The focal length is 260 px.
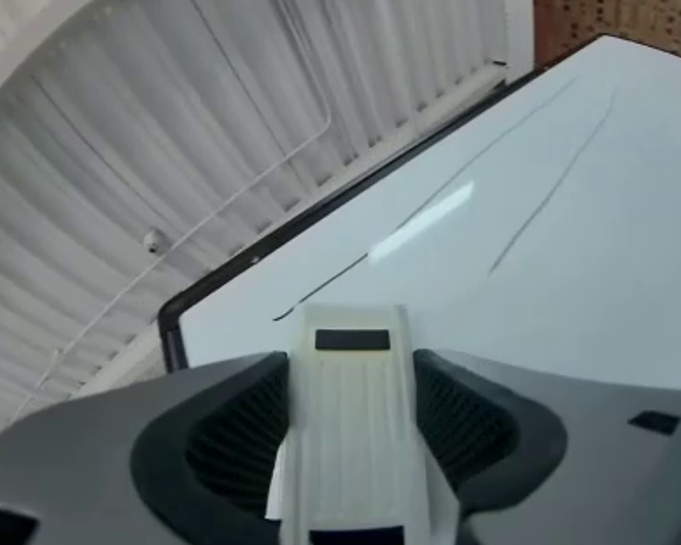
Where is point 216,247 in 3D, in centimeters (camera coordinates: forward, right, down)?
(172.0, -84.5, -14.3)

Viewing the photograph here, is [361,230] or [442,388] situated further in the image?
[361,230]

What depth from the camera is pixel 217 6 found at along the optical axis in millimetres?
804

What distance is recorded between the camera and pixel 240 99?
1.19 m

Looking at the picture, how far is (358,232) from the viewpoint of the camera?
0.25 m

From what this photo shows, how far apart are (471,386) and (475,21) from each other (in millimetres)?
2878

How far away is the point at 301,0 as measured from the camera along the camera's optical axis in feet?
3.13

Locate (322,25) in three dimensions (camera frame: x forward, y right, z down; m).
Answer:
(1.104, -0.124, -1.399)

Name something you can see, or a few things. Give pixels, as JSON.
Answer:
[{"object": "white ribbed plastic eraser", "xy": [356, 445]}]

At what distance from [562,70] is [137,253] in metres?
2.03

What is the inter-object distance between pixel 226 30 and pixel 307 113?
0.68 meters

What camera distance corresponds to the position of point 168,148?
3.812 feet

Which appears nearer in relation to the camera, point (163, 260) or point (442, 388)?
point (442, 388)

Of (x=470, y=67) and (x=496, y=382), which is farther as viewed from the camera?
(x=470, y=67)

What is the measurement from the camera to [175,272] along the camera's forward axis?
1.66m

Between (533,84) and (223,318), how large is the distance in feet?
1.84

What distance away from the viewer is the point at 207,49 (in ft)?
3.06

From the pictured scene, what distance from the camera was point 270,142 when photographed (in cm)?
145.5
